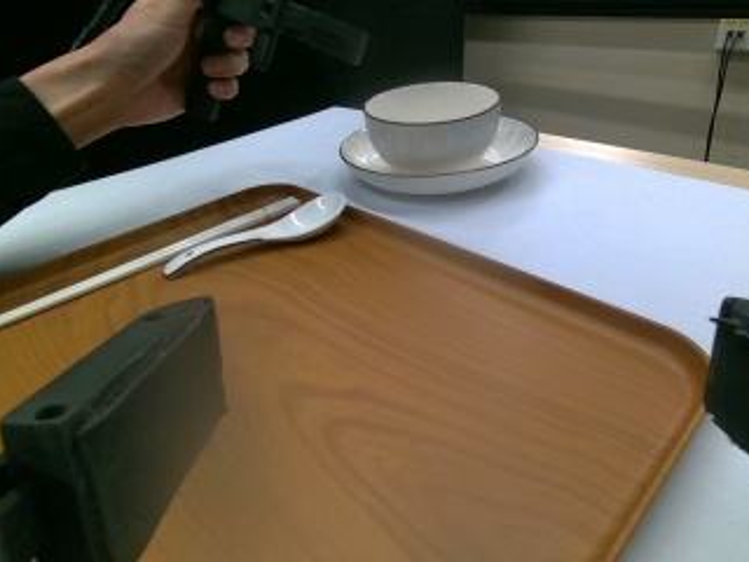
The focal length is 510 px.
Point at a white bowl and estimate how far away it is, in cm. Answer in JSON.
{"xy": [431, 144], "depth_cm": 38.7}
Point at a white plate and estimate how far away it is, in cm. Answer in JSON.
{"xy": [478, 172], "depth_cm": 39.5}
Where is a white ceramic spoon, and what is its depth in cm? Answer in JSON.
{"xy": [314, 216], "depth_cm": 37.6}
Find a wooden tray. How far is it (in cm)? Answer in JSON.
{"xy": [457, 425], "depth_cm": 22.0}
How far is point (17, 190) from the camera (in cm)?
32.1
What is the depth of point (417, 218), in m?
0.399
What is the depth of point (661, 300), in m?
0.291
